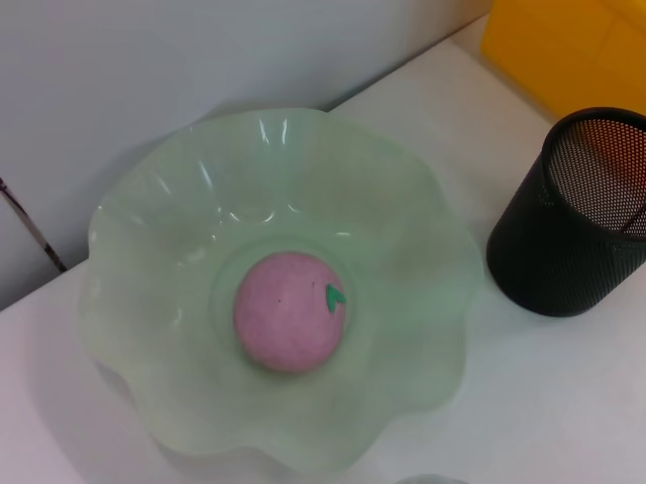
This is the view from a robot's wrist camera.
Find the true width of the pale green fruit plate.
The real width of the pale green fruit plate is roughly 8.3 inches.
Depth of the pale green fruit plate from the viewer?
The pale green fruit plate appears at a camera distance of 15.7 inches.
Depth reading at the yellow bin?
The z-distance from the camera to the yellow bin is 16.3 inches.
